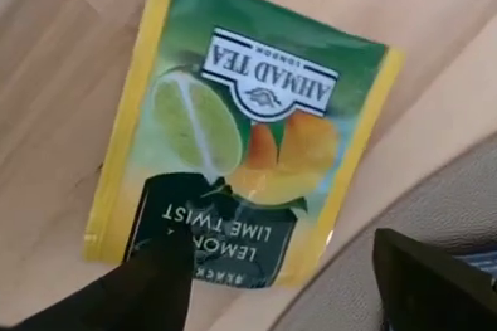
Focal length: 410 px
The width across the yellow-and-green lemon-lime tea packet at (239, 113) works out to 2.5 inches.
